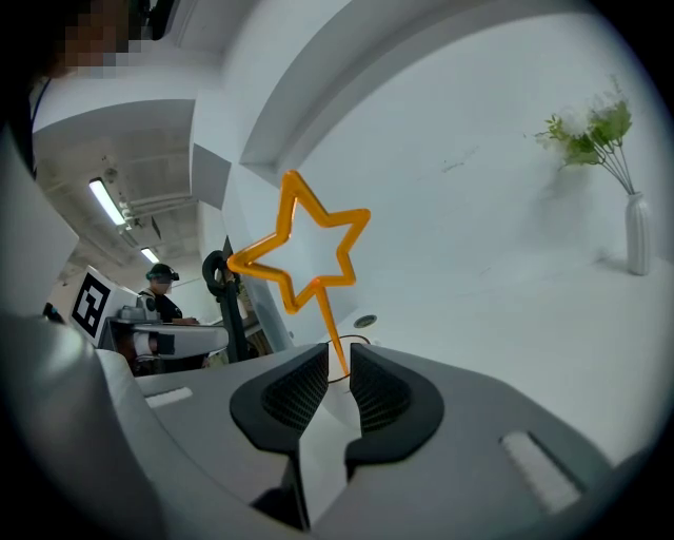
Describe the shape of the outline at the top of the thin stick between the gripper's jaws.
It is a hollow five-pointed star.
How far off is the star seen at (311,248) from whoever took this picture? Measure in centimeters. Tell me briefly.
Depth: 61.4 cm.
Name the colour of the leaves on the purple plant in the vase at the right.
They're green, not purple.
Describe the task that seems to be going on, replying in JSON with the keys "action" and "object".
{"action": "holding upright in the gripper", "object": "orange star-shaped wand"}
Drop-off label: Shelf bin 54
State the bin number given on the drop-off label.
Bin 54
